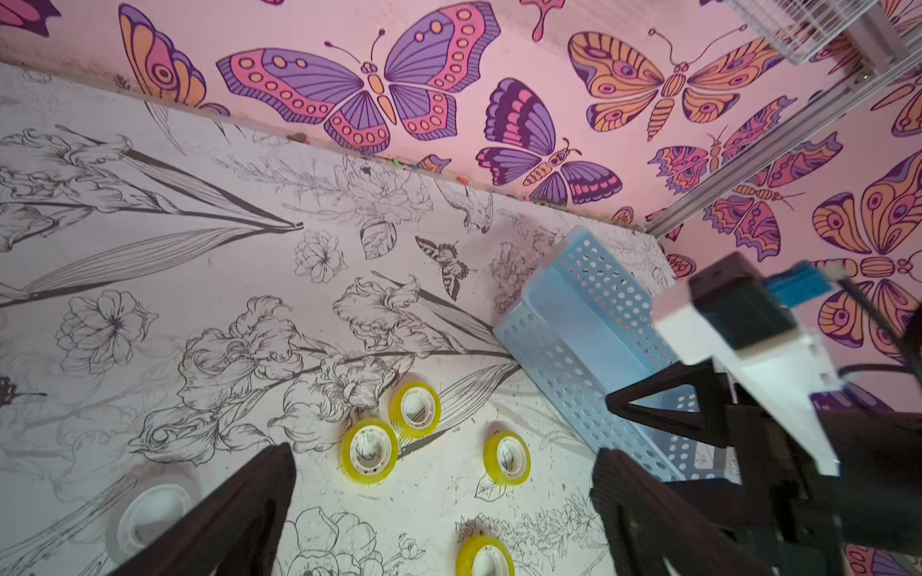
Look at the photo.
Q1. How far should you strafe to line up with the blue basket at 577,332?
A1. right by 19.7 cm

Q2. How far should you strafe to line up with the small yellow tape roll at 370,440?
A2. left by 6.9 cm

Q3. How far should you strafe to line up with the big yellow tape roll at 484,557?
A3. right by 3.5 cm

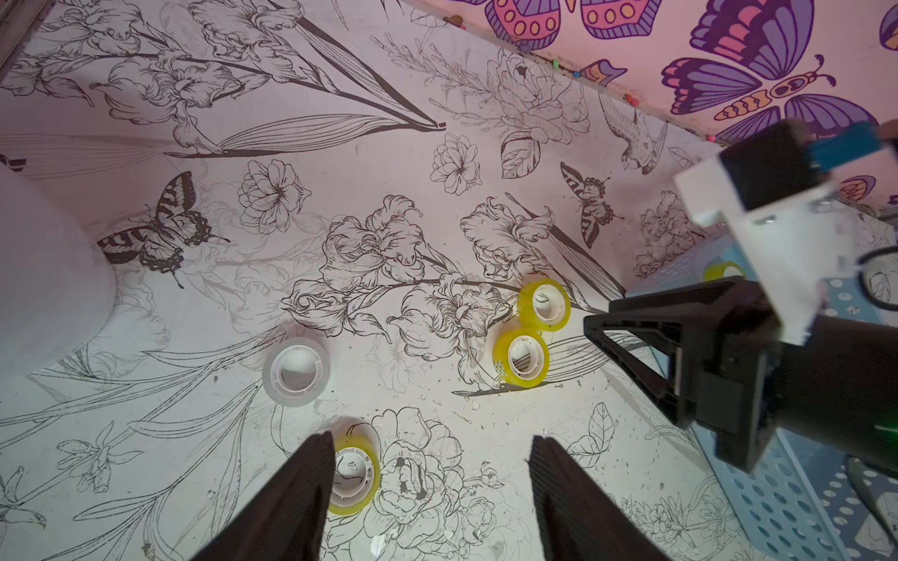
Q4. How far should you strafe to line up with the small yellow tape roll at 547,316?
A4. right by 11.0 cm

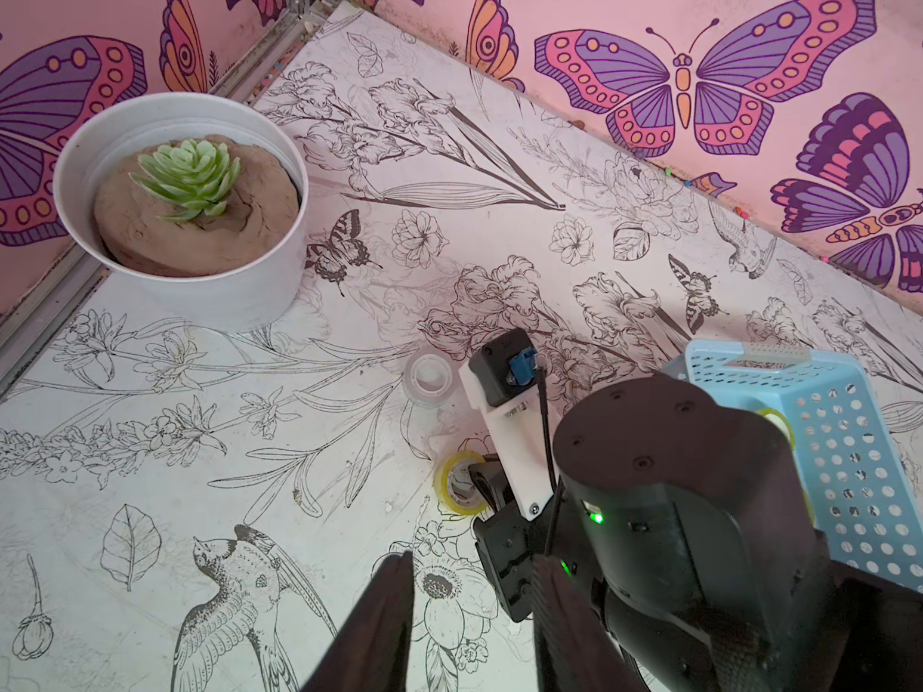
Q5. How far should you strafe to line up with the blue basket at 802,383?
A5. right by 32.0 cm

